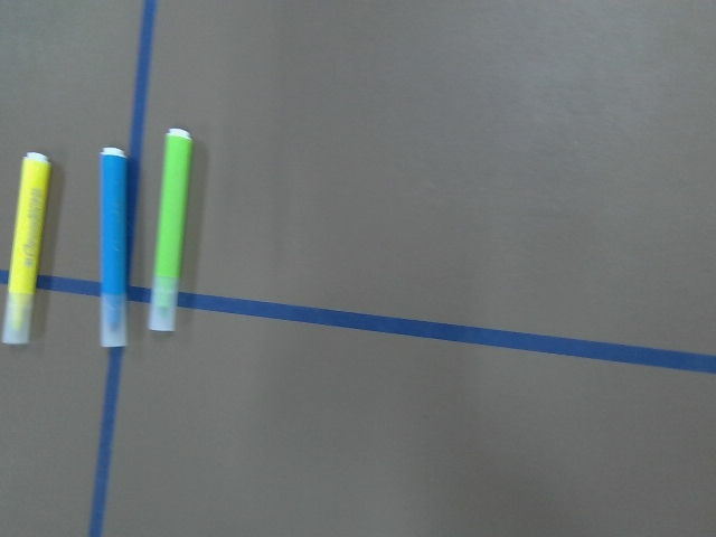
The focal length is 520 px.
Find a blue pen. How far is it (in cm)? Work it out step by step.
Position in the image: (113, 159)
Edge pixels: (113, 148), (114, 346)
Apparent span = sqrt((114 - 113)**2 + (346 - 148)**2) = 198 px
Real span ~ 13.3 cm
Depth = focal length * real span / apparent span = 520 * 13.3 / 198 = 34.9 cm
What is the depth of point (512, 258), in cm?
31.2
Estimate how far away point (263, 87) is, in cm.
34.5
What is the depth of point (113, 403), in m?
0.352
